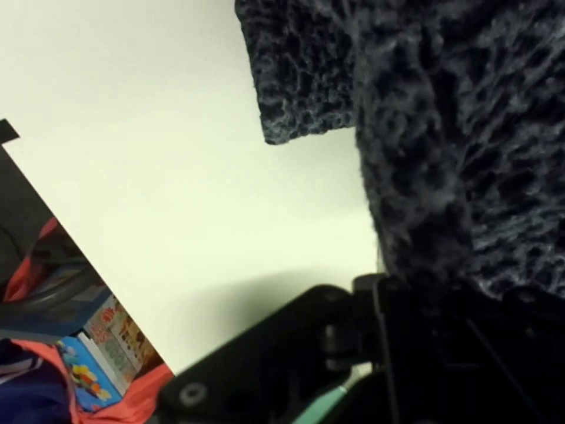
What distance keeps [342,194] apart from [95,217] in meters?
0.232

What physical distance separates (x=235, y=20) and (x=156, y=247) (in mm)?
221

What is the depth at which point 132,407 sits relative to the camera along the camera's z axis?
77.6 centimetres

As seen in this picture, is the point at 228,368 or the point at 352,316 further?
the point at 352,316

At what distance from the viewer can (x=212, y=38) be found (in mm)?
298

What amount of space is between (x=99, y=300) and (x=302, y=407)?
75.0 cm

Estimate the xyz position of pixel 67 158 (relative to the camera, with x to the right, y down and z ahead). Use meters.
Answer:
(-0.181, -0.045, 0.383)

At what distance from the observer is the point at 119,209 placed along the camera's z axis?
0.400 meters

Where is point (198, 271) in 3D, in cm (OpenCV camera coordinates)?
(-8.0, 5.7, 42.1)

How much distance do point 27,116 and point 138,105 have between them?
10.0 centimetres

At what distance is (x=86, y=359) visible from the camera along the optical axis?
736mm

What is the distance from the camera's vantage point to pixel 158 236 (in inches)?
16.04

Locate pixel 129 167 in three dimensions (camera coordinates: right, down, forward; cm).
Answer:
(-12.7, -3.7, 37.3)

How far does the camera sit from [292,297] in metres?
0.411

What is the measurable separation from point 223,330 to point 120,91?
0.836ft

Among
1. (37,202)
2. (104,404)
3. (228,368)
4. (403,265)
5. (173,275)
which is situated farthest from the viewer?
(37,202)

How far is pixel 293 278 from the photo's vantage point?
39.8 cm

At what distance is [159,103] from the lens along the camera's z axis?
0.334m

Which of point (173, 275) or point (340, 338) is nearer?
point (340, 338)

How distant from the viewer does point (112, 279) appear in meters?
0.453

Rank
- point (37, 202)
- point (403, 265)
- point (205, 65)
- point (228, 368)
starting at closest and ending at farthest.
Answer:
point (228, 368)
point (403, 265)
point (205, 65)
point (37, 202)

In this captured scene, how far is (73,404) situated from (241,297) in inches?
22.62
